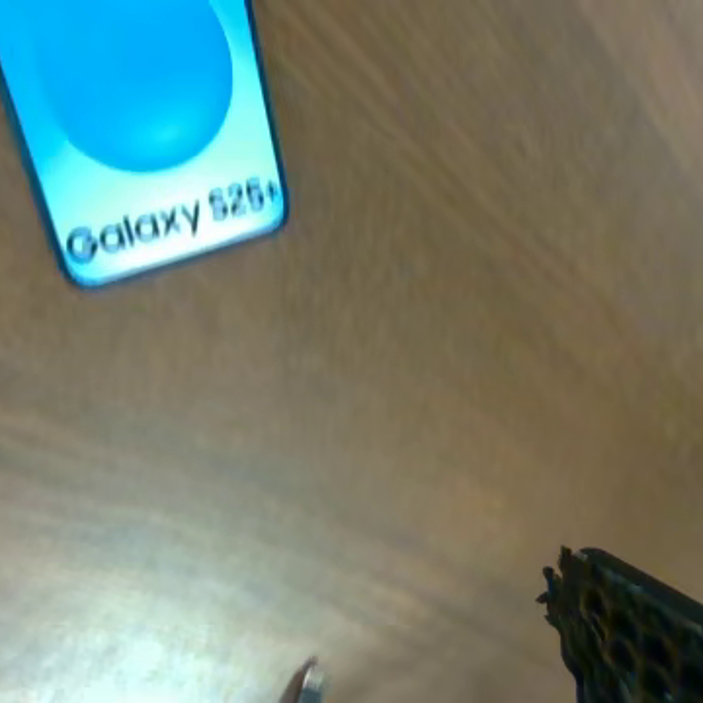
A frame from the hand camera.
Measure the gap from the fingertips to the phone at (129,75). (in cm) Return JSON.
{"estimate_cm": 14.6}
